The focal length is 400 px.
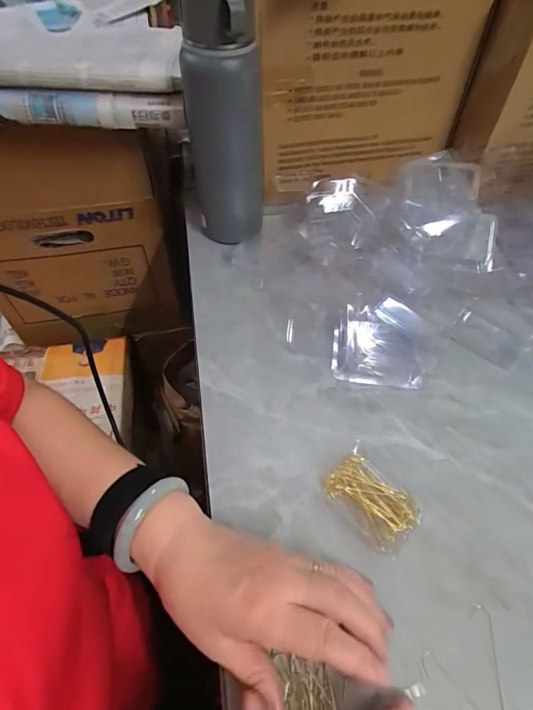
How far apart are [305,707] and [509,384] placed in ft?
1.055

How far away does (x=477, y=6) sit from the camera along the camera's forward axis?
41.8cm

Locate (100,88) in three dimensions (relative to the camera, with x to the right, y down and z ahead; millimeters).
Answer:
(-182, -294, 427)

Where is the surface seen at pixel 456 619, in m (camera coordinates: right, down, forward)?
(0.133, 0.183, 0.289)

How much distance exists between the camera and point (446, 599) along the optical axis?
0.971ft

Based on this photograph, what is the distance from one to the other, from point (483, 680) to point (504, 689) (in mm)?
13

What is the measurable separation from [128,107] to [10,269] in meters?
0.393

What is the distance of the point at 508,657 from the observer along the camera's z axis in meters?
0.277

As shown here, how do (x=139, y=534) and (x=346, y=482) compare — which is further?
(x=346, y=482)

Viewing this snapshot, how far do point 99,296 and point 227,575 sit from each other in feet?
2.064

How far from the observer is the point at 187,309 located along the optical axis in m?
0.871

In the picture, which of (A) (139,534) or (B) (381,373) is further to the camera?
(B) (381,373)

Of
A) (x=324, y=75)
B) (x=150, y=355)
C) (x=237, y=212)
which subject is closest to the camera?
(x=324, y=75)

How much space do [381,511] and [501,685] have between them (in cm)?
12.0

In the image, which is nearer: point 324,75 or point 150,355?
point 324,75

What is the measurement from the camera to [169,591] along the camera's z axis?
0.867ft

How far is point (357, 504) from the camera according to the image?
326mm

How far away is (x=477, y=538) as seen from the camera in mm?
320

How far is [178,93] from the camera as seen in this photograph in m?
0.439

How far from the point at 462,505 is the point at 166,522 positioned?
0.235 metres

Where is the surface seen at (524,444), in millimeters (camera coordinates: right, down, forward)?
(234, 80, 363)

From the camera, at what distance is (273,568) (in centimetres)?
26.3

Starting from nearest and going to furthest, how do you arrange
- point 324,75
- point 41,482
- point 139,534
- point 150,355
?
point 41,482 → point 139,534 → point 324,75 → point 150,355
